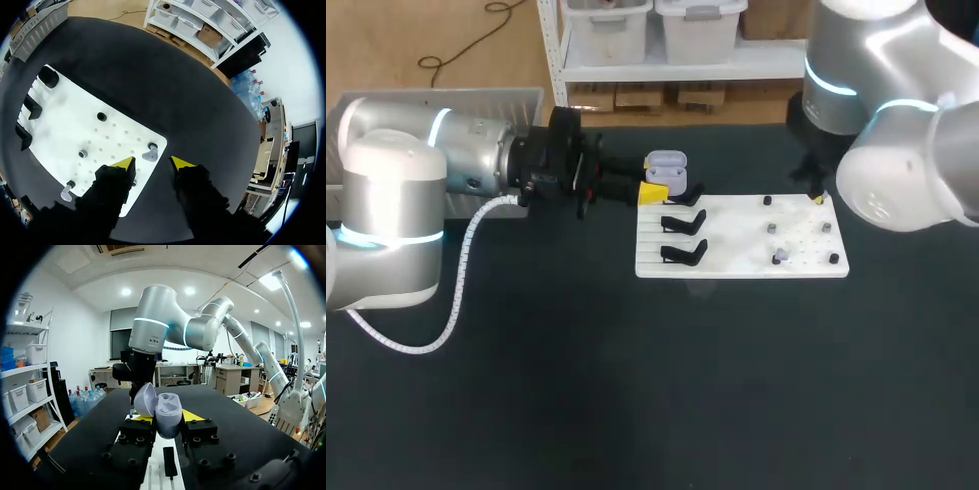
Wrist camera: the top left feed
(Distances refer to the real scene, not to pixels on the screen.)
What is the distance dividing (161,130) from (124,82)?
0.311 feet

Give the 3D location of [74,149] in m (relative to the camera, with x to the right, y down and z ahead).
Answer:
(-0.118, 0.044, 0.118)

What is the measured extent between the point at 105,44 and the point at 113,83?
99mm

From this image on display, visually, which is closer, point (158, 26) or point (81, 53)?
point (81, 53)

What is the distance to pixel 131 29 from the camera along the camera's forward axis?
0.18 m

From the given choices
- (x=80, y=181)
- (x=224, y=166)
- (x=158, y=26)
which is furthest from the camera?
(x=158, y=26)

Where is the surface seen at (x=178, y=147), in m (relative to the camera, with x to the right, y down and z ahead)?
(0.036, 0.046, 0.166)

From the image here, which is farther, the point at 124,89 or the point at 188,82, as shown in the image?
the point at 188,82

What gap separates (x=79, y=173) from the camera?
0.11 meters

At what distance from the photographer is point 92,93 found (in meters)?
0.14

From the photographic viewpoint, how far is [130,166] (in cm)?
8.9

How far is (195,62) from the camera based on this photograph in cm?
20.7

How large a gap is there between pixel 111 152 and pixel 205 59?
1.66m

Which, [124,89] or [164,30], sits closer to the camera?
[124,89]

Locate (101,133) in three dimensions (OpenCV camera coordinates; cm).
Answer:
(-7.5, 2.0, 13.3)

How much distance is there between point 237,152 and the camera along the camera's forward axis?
20.7 cm

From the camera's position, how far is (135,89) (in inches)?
6.35

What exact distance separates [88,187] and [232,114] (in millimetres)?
328

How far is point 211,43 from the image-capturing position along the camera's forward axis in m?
1.06

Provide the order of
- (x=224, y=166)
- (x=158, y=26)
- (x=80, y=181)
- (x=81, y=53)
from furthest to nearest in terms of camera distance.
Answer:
(x=158, y=26) > (x=224, y=166) > (x=81, y=53) > (x=80, y=181)

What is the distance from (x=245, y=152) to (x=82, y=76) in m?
0.42

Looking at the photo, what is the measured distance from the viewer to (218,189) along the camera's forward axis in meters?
0.18

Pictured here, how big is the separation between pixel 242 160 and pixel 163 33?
5.177 feet
